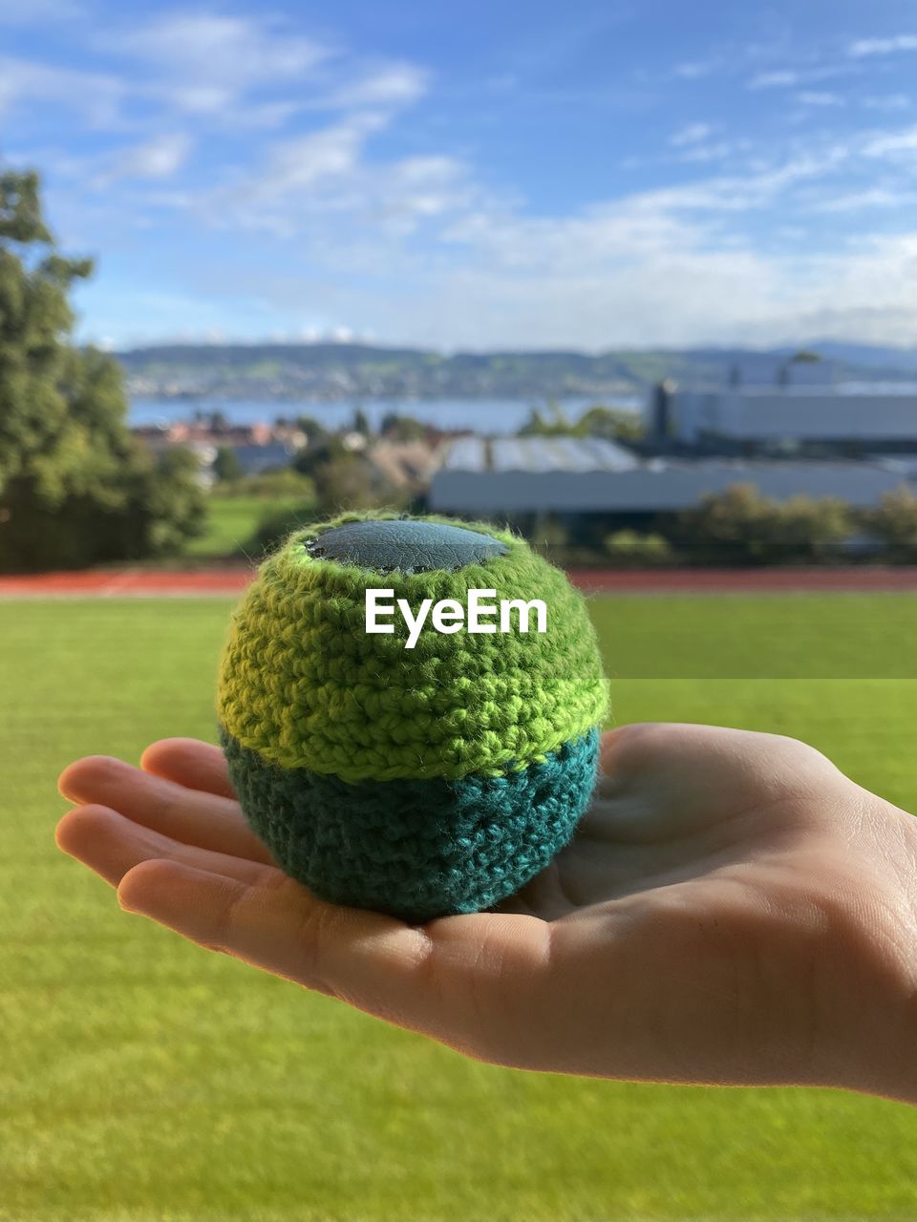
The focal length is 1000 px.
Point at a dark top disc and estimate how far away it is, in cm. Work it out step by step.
Pixel: (404, 545)
Endpoints: (306, 545), (506, 550)
Size in pixels = √((506 - 306)² + (550 - 545)²) = 200 px
Real size ≈ 4.4 cm
Distance = focal length · real size / size in pixels = 1000 · 4.4 / 200 = 22.0 cm
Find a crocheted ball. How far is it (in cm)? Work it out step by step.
Pixel: (409, 719)
Endpoints: (321, 524), (497, 902)
Size in pixels = √((497 - 321)² + (902 - 524)²) = 417 px
Real size ≈ 8.7 cm
Distance = focal length · real size / size in pixels = 1000 · 8.7 / 417 = 20.9 cm
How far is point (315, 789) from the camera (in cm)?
20.6
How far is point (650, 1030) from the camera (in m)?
0.203
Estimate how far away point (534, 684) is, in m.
0.210
